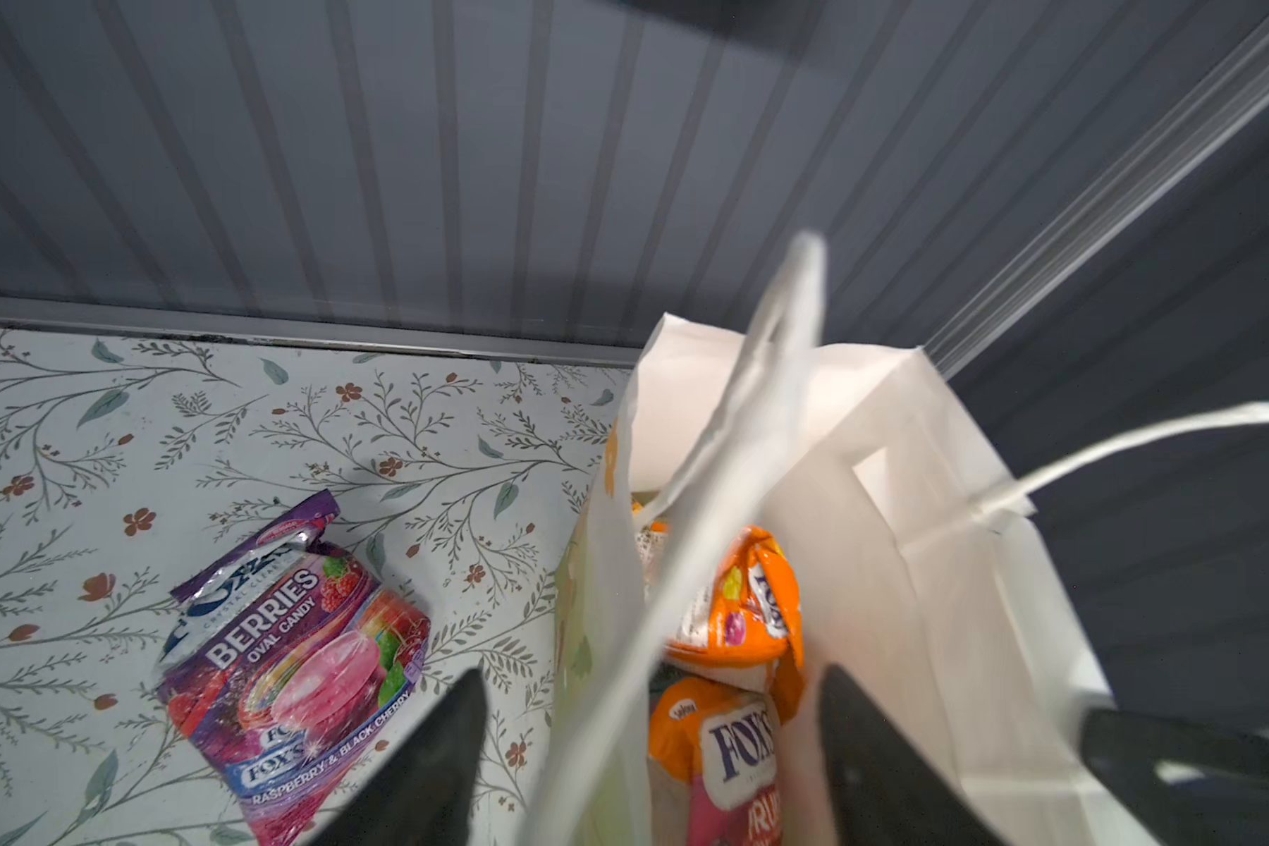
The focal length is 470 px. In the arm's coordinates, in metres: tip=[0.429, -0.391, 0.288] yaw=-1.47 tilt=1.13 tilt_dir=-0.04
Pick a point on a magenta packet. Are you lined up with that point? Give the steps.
Magenta packet: pixel (291, 659)
Spot straight below the gripper: (522, 771)
Error right in the image ≈ -0.131 m
Error up in the image ≈ 0.042 m
Image right, in the arm's axes = (cos(yaw), sin(yaw)) = (cos(-1.47), sin(-1.47)) = (0.101, -0.995)
Image up, in the arm's axes = (-sin(yaw), cos(yaw)) = (0.995, 0.101)
Move = error right · image right + error up · image up = -0.131 · (0.101, -0.995) + 0.042 · (0.995, 0.101) = (0.029, 0.135) m
Goal = tip + move = (0.429, -0.391) + (0.029, 0.135) = (0.458, -0.256) m
Distance to move = √(0.029² + 0.135²) = 0.138 m
Lined up (within 0.02 m)? 0.138 ≥ 0.02, so no
